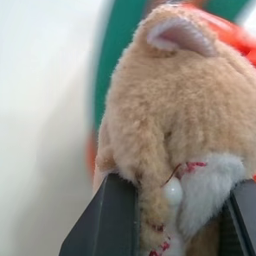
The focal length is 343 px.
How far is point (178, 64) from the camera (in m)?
0.080
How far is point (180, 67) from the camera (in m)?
0.079
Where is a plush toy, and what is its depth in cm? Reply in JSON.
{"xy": [186, 122], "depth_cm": 7.4}
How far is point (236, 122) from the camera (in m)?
0.076
